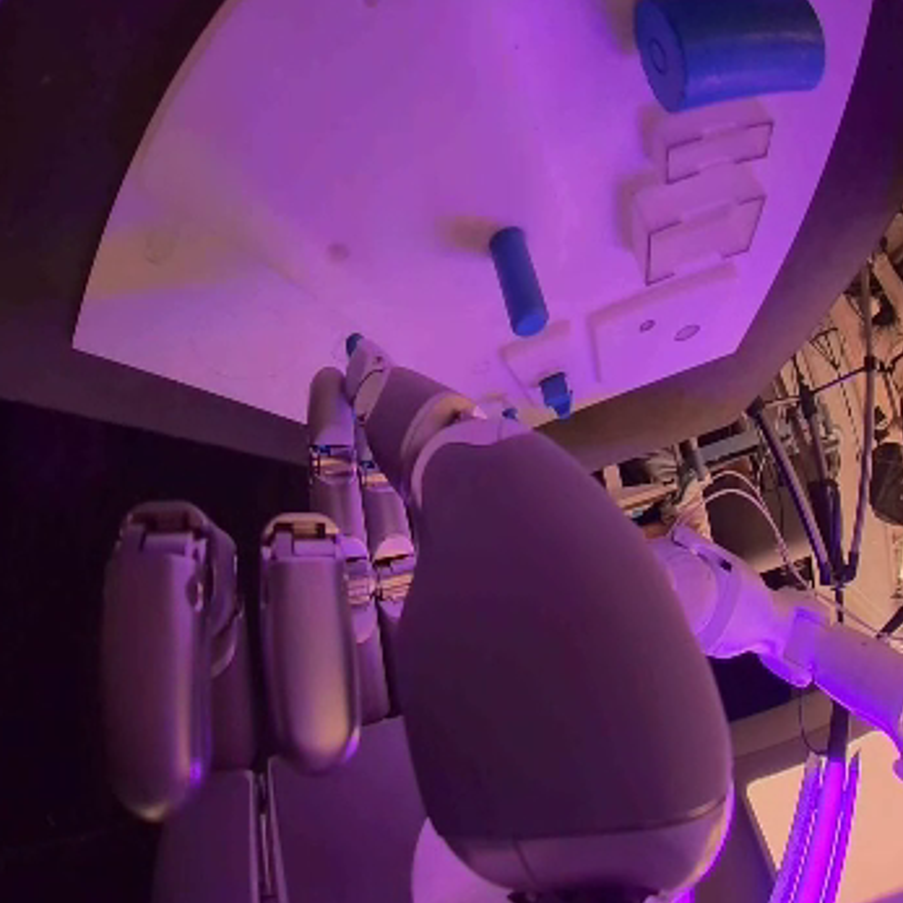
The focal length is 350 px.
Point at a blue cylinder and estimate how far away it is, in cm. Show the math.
Position in the image: (526, 310)
Edge pixels: (505, 231), (533, 334)
Span in pixels = sqrt((533 - 505)^2 + (334 - 231)^2) = 107 px
Physical span: about 4.2 cm
Distance = focal length * physical span / span in pixels = 350 * 4.2 / 107 = 13.7 cm
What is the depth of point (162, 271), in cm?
11.5
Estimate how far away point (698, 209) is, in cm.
11.6
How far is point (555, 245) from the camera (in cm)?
15.8
